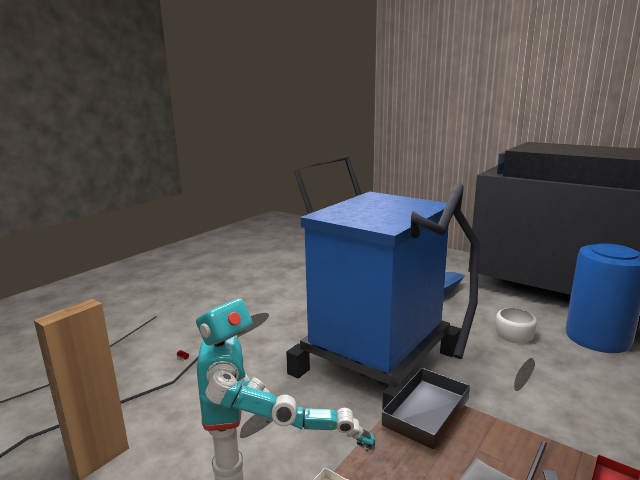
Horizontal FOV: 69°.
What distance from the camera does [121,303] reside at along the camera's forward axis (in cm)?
531.1

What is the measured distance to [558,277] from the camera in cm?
484.6

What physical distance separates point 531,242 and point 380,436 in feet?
11.583

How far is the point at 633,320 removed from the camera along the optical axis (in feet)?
13.439

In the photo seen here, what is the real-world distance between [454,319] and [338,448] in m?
2.158

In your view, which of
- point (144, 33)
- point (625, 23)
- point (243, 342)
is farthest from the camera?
point (144, 33)

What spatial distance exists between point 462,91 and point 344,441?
469.7cm

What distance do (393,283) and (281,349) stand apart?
61.89 inches

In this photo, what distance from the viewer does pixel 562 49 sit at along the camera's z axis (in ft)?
17.407

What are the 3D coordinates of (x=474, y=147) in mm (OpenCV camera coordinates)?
(2042, -1223, 6200)

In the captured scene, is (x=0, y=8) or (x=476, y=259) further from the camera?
(x=0, y=8)

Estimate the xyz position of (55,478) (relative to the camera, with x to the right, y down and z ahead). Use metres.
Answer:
(-1.676, 1.511, 2.973)

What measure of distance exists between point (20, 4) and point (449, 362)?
8.161 meters

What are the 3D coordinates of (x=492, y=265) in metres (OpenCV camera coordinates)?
(1.926, 0.285, 5.238)

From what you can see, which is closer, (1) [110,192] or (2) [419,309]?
(2) [419,309]

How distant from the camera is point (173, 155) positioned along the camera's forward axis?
10.050 meters

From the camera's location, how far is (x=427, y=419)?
2.185 meters

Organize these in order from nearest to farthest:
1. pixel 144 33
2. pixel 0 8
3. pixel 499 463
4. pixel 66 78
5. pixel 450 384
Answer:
pixel 499 463 → pixel 450 384 → pixel 0 8 → pixel 66 78 → pixel 144 33

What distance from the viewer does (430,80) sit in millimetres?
6312

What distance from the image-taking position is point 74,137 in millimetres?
8339

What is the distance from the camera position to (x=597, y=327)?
415.3cm

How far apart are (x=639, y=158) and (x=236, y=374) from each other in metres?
4.363
